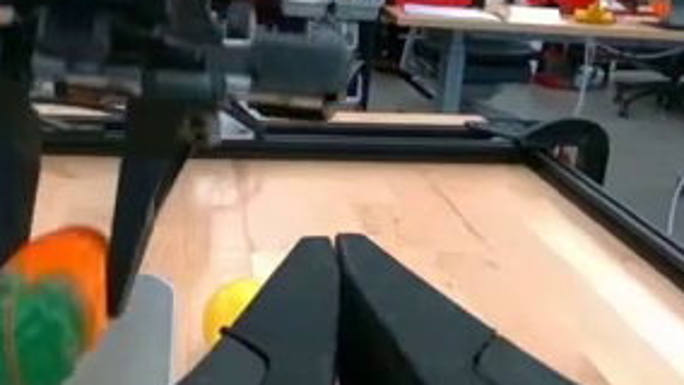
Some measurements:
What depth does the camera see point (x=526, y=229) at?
approximately 0.659 m
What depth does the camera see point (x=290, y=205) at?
approximately 0.656 m
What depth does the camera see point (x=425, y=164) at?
approximately 0.789 m
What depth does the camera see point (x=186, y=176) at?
approximately 0.700 m
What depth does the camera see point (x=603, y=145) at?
approximately 0.833 m
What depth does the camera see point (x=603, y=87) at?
approximately 4.515 m
